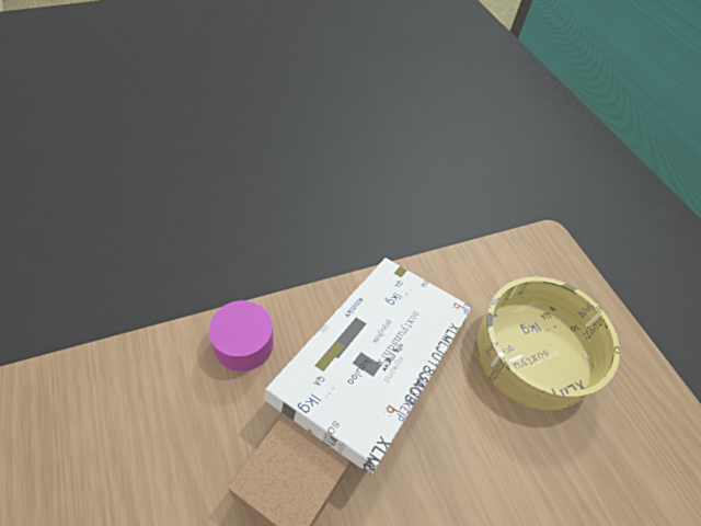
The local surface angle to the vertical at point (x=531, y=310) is 90°.
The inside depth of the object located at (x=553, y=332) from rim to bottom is 0.022 m.
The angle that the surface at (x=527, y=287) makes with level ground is 86°.
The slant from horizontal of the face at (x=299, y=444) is 0°.
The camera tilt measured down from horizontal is 54°.
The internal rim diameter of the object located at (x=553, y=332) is 0.072 m.
